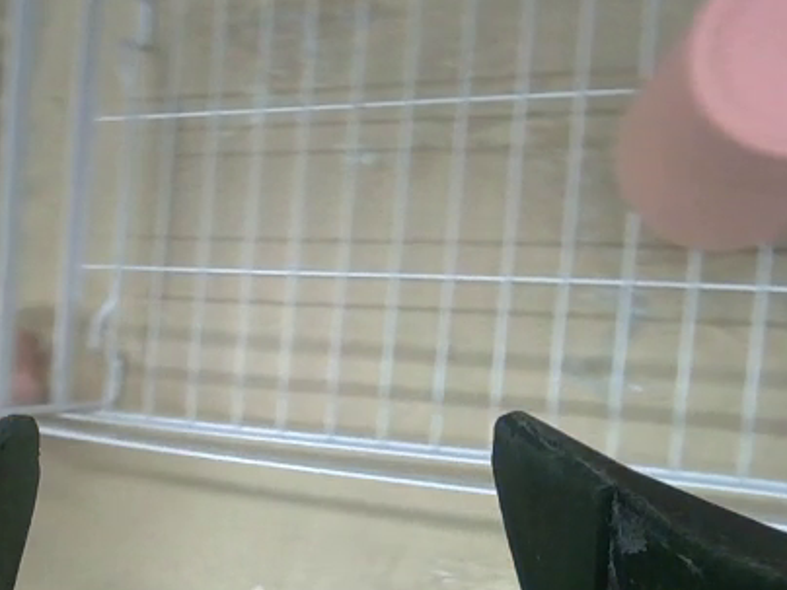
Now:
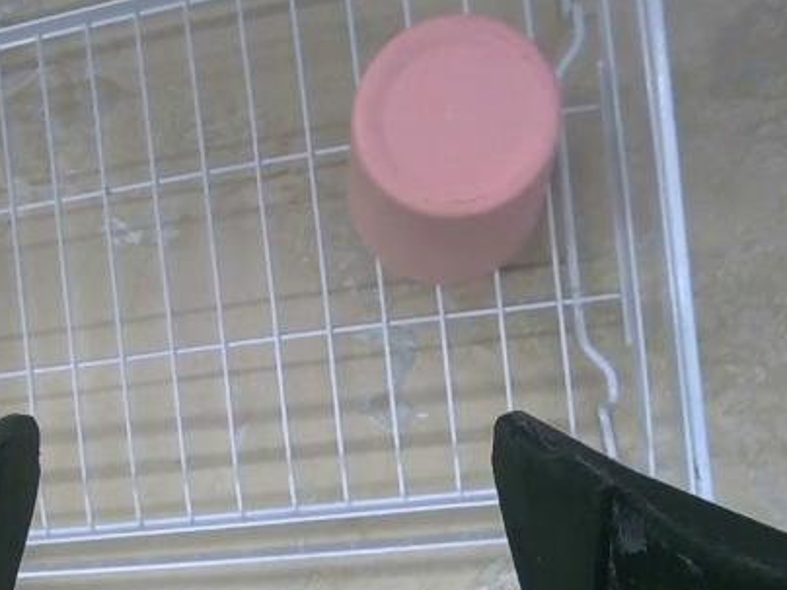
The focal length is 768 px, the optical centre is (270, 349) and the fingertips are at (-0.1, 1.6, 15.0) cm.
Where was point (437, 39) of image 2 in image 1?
out of view
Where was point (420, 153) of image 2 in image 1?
[767, 81]
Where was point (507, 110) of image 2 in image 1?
out of view
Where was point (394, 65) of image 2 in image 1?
out of view
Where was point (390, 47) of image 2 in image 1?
out of view
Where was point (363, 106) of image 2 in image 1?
[710, 23]
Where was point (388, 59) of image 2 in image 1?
out of view
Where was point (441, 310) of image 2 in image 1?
[693, 278]
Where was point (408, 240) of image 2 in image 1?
[704, 185]
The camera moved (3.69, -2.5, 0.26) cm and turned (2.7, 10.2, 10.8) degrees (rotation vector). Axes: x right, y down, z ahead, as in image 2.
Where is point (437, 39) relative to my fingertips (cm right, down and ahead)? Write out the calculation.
Same point in image 1: out of view, so can't triangulate
Depth ≈ 22.4 cm
Right of the camera = (x - centre x) × depth / focal length = (437 - 270) × 22.4 / 768 = 4.9 cm
Down from the camera = (y - centre y) × depth / focal length = (39 - 349) × 22.4 / 768 = -9.0 cm
From the fingertips = (right, down, depth) - fingertips = (4.9, -9.0, 22.4) - (-0.1, 1.6, 15.0) = (5.0, -10.6, 7.4) cm
Is that point where the fingertips would close? no
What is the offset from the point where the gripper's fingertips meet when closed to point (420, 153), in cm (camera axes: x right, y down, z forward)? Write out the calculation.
Same point in image 1: (767, 81)
Lens distortion: small
With the camera's turn undone = (767, 81) rotated by (-2.7, -10.2, -10.8) degrees = (538, 74)
Parallax in x = 538 - 420 = 118 px
Pixels from centre = 538 - 270 = 268 px
Depth = (focal length × move right - pixels from centre × move ahead) / parallax = (768 × 3.69 - 268 × 0.26) / 118 = (2833.92 - 69.68) / 118 = 2764.24 / 118 = 23.4 cm
Right of the camera = (x - centre x) × depth / focal length = (420 - 270) × 23.4 / 768 = 4.6 cm
Down from the camera = (y - centre y) × depth / focal length = (153 - 349) × 23.4 / 768 = -6.0 cm
From the fingertips = (right, down, depth) - fingertips = (4.6, -6.0, 23.4) - (-0.1, 1.6, 15.0) = (4.7, -7.6, 8.4) cm
Is that point where the fingertips would close? no
